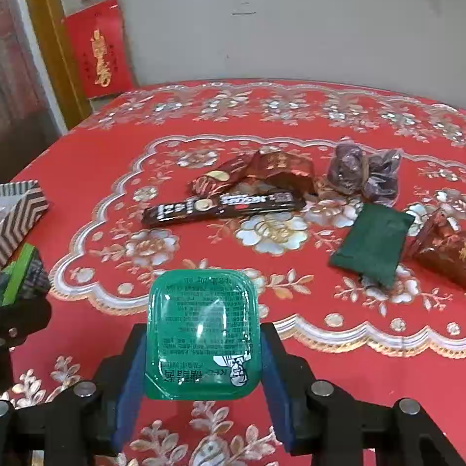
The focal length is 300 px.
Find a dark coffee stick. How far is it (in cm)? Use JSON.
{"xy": [222, 207], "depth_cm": 26.4}
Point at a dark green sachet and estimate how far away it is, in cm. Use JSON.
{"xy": [372, 243], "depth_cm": 21.1}
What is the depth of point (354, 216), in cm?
24.7
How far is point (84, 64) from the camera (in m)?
0.647
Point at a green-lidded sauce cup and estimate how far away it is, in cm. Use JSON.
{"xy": [203, 336], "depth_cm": 10.9}
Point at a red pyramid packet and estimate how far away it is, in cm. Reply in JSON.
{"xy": [453, 250], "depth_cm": 16.7}
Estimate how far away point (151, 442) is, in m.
0.146
